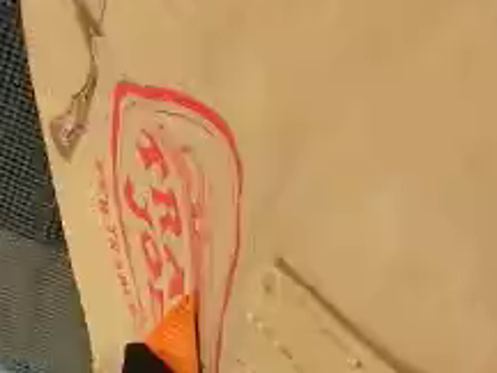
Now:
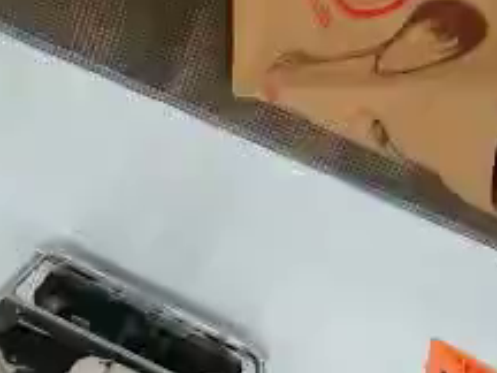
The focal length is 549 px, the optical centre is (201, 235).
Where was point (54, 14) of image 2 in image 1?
out of view
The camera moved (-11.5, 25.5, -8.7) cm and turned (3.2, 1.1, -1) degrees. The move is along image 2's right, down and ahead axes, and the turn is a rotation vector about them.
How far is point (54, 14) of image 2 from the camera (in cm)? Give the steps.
Match in image 1: out of view, so can't triangulate
Depth ≈ 49.3 cm
